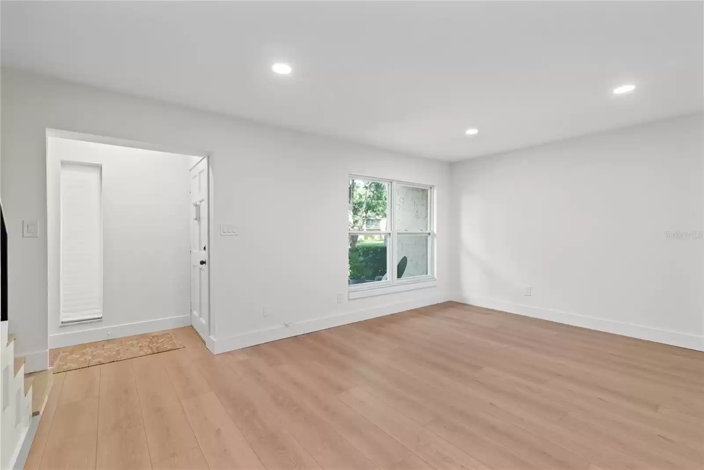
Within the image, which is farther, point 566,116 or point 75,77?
point 566,116

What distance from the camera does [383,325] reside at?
436 cm

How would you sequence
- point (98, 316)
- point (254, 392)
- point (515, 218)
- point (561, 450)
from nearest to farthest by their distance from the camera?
point (561, 450), point (254, 392), point (98, 316), point (515, 218)

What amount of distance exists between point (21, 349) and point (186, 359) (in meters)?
1.20

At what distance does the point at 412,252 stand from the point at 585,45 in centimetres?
374

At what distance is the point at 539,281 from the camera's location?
4.69m

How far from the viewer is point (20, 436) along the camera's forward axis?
187cm

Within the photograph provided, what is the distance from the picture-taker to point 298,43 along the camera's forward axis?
7.05 feet

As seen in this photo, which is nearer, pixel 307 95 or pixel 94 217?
pixel 307 95

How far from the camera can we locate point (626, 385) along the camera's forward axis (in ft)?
8.63

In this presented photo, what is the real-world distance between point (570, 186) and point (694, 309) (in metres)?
1.82

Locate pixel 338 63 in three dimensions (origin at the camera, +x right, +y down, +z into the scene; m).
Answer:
(-0.10, -1.26, 2.41)

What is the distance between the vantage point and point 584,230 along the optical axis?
4230 millimetres

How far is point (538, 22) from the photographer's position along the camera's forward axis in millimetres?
1946

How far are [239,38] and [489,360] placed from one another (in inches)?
133

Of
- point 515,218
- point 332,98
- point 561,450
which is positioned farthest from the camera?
point 515,218

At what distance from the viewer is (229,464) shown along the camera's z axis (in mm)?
1733

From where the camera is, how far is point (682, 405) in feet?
7.58

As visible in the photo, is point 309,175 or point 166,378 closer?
point 166,378

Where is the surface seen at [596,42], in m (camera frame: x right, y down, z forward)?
(1.61, -1.26, 2.15)

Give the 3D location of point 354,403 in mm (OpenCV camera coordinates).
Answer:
(17, 1214, 2367)

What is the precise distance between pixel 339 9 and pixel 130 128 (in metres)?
2.23

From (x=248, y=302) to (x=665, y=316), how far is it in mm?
4607
